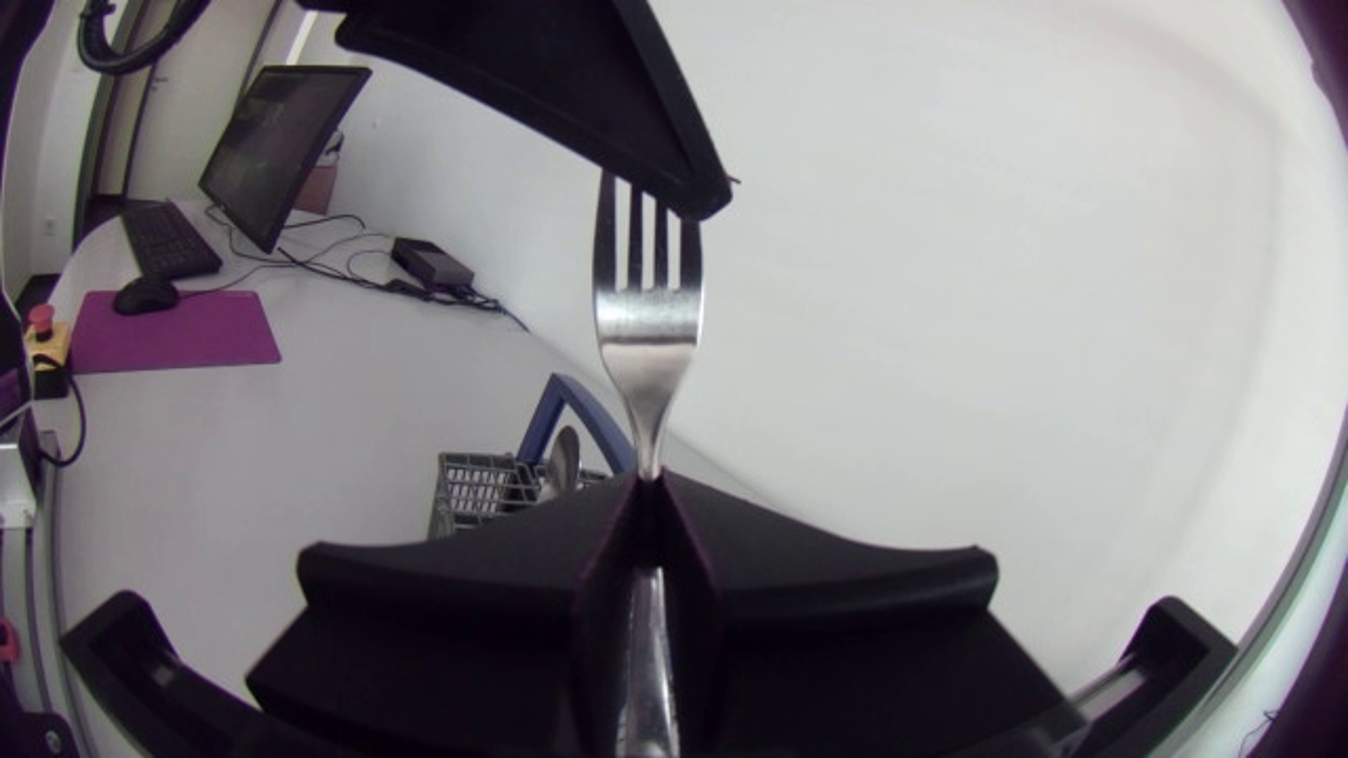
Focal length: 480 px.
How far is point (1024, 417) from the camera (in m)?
0.448
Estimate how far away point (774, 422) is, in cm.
58.9
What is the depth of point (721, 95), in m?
0.634
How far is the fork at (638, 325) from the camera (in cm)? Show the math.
Physical size ≈ 2.1 cm
Edge pixels: (596, 327), (700, 323)
Size in pixels = √((700 − 596)² + (327 − 323)²) = 104 px
Distance from the camera = focal length × physical size ÷ size in pixels = 480 × 2.1 ÷ 104 = 9.7 cm
